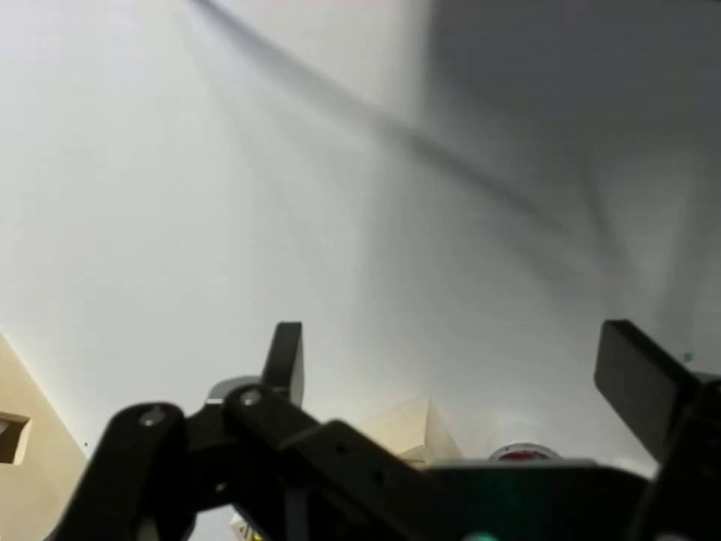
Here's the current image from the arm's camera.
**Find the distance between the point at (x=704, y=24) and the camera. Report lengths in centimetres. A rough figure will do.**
29 cm

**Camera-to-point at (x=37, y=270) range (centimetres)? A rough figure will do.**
39 cm

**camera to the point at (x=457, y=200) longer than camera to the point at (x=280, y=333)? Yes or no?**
yes

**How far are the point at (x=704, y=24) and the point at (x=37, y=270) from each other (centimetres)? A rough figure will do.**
44 cm

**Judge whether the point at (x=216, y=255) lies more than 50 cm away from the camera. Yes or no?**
no

